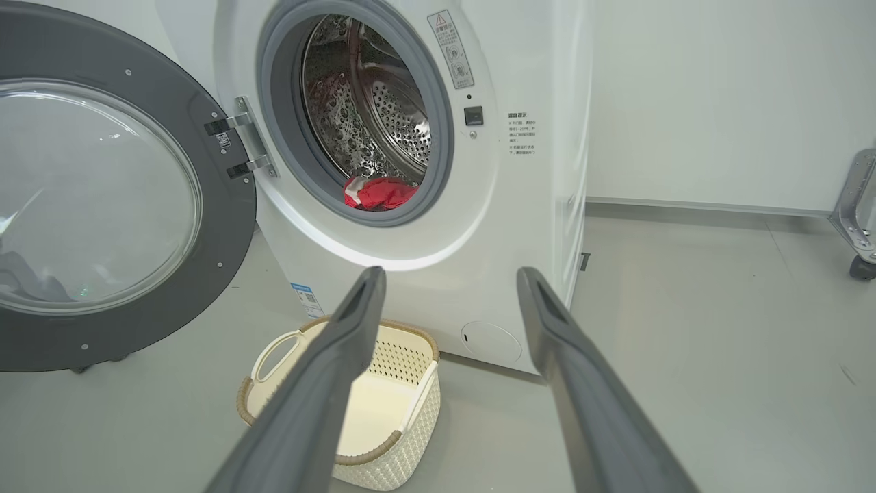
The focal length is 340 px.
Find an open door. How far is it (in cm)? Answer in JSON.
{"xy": [226, 226], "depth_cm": 51.7}
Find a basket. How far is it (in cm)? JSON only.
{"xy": [404, 425], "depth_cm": 39.1}
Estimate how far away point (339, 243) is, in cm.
60.4
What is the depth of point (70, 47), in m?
0.344
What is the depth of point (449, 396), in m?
0.575
